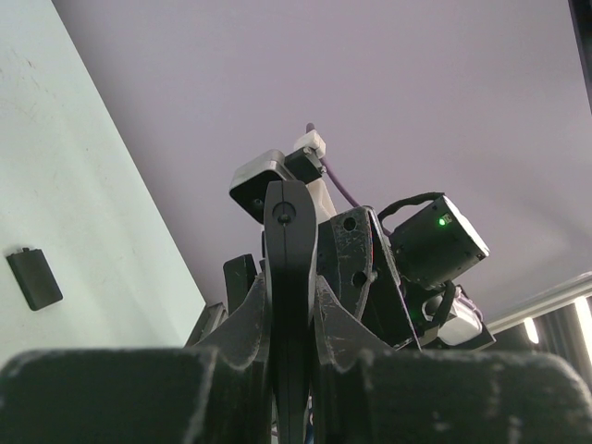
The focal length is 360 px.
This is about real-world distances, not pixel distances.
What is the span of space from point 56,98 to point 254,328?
0.58m

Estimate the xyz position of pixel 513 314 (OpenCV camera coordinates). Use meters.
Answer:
(0.508, 0.213, 0.848)

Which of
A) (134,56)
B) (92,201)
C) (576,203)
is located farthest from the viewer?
(576,203)

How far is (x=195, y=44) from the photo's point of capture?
707 millimetres

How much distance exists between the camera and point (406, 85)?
0.75 m

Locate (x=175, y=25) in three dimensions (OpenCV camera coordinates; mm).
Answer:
(-241, -389, 697)

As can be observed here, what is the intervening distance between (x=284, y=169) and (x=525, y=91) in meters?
0.76

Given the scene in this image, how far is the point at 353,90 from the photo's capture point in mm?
742

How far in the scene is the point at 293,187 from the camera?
0.09 m

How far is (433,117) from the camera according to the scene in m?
0.76

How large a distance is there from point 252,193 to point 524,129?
2.517 feet

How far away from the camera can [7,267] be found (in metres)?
0.32

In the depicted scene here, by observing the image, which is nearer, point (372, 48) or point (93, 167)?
point (93, 167)

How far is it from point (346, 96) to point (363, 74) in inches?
2.22

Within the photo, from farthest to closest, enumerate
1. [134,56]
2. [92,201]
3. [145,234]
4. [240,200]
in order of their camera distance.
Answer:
[134,56], [145,234], [92,201], [240,200]

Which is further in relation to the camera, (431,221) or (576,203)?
(576,203)

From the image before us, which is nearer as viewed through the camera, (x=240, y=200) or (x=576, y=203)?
(x=240, y=200)

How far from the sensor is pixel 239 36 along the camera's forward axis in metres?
0.71

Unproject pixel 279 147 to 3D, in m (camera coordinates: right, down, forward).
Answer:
(-0.041, -0.162, 0.757)

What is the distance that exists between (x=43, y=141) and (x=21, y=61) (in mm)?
120

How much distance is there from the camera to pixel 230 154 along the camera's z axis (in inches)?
29.71

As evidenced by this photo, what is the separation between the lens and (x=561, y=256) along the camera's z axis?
849mm

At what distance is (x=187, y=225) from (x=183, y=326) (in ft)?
0.79
